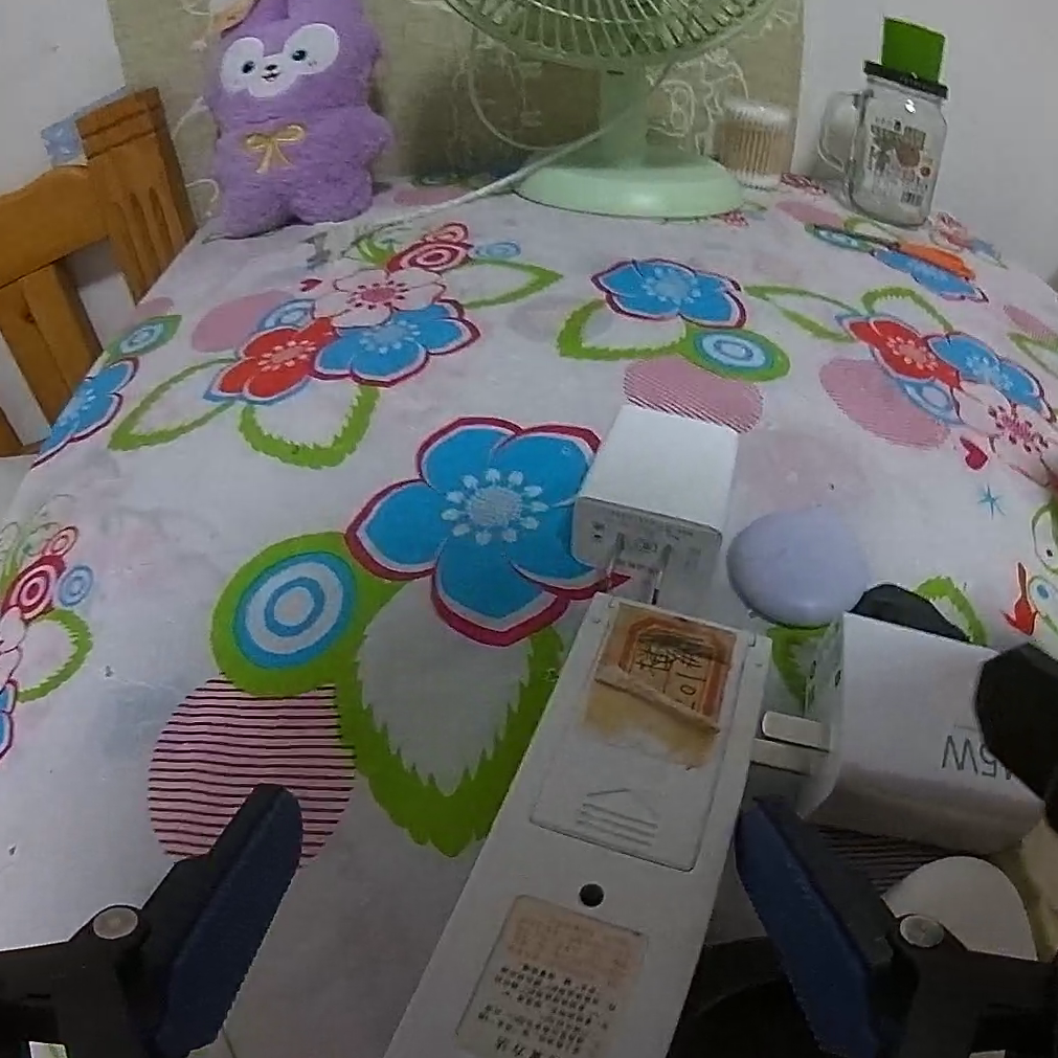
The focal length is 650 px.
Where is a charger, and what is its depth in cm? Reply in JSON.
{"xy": [651, 509], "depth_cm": 15.7}
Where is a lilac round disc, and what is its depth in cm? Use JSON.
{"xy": [796, 565], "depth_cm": 16.7}
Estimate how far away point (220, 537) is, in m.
0.193
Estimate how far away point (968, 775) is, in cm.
10.7
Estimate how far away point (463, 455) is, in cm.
21.0
